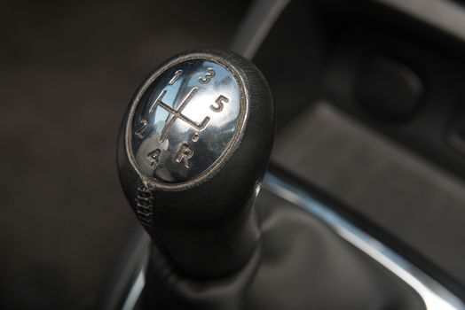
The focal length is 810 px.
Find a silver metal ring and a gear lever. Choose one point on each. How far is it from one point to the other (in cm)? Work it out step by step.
Silver metal ring: pixel (185, 120), depth ≈ 26.3 cm
Gear lever: pixel (198, 158), depth ≈ 26.2 cm
Gap in the image plane ≈ 1.3 cm
Depth gap = 26.3 - 26.2 = 0.1 cm
Straight-line distance = √(gap in the image plane² + depth gap²) = √(1.3² + 0.1²) = 1.3 cm
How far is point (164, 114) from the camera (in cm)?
26.7
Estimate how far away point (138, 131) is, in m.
0.273
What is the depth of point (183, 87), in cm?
27.0
